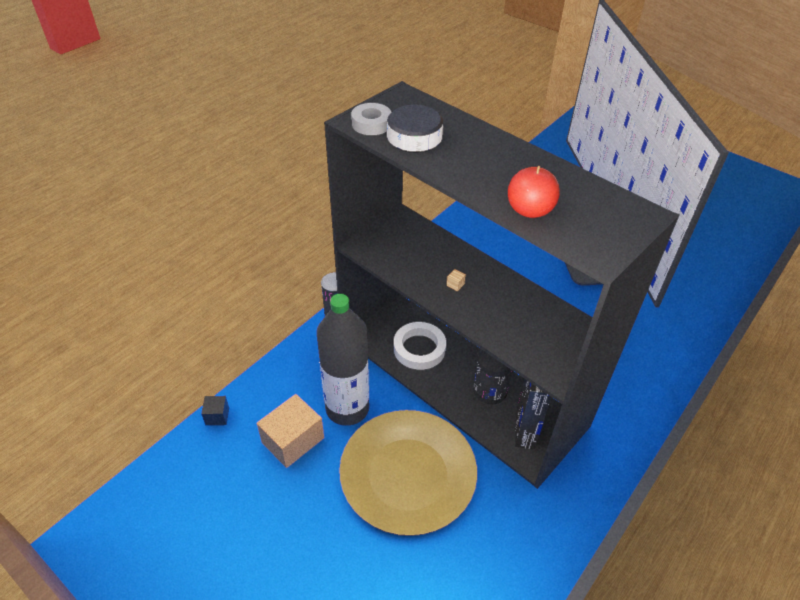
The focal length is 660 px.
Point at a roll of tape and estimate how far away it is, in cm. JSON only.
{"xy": [370, 118], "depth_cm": 105.3}
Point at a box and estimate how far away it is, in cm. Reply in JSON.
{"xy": [290, 430], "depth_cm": 119.3}
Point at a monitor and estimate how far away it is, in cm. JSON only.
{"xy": [642, 137], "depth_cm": 133.2}
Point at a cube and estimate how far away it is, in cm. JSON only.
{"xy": [215, 410], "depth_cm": 125.4}
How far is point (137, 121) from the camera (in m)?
3.101
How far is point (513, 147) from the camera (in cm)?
100.5
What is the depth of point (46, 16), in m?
3.380
